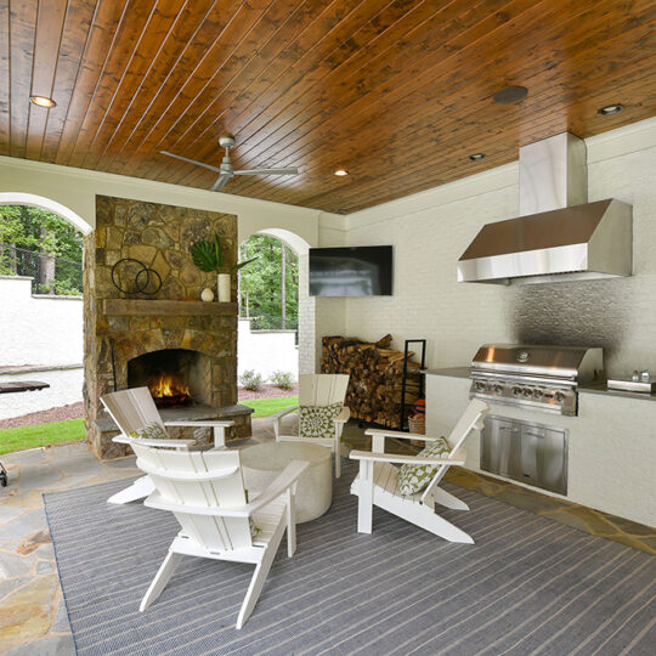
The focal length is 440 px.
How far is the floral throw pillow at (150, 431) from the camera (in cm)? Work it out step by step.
Edge pixels: (128, 434), (168, 434)
Physical size ~ 29.2 cm
Size in the image = 168 - 128 = 40 px
Distance = focal length * physical size / size in the image = 440 * 29.2 / 40 = 321.2 cm
